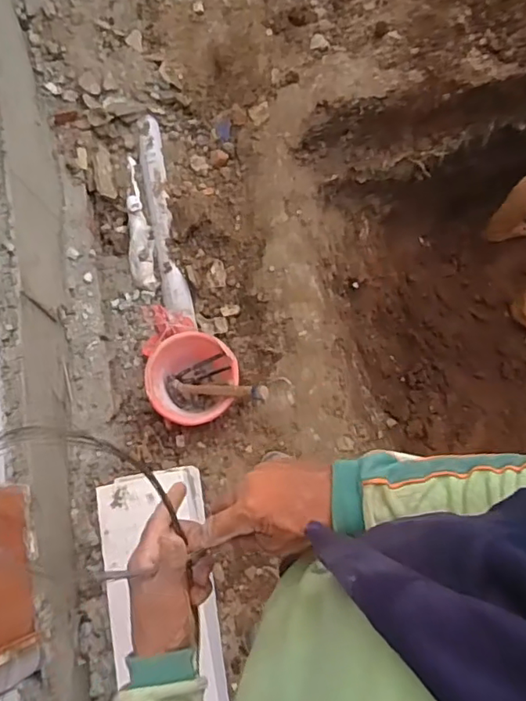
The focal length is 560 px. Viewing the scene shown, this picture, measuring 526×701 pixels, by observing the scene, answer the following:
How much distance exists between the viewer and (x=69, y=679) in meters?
1.131

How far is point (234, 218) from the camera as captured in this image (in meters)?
1.713

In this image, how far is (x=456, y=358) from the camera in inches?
82.99

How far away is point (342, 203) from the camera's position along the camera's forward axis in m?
1.924

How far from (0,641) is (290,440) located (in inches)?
30.31

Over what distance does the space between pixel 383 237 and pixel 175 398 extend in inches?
41.51

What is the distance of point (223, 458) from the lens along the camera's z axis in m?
1.449

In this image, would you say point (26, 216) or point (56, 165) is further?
point (56, 165)

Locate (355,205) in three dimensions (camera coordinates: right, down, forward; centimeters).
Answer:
(32.4, -50.8, 194.4)

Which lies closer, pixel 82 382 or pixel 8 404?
pixel 8 404

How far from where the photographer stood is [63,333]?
4.876 feet

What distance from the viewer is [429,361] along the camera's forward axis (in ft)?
6.590

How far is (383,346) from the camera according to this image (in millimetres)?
2039

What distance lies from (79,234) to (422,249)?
1.261 metres

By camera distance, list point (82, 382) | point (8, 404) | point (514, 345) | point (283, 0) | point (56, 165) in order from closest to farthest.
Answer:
point (8, 404) < point (82, 382) < point (56, 165) < point (283, 0) < point (514, 345)

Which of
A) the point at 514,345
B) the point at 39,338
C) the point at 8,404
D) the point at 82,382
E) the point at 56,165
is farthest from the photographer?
the point at 514,345

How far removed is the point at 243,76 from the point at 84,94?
506mm

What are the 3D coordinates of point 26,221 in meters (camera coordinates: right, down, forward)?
(-0.596, -0.326, 1.400)

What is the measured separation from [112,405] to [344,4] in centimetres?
148.9

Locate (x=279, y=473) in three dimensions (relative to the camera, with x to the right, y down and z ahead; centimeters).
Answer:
(1.5, 10.9, 49.3)

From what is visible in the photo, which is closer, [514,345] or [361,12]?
[361,12]

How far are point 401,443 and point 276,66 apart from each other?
1.329m

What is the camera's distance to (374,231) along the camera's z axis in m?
2.029
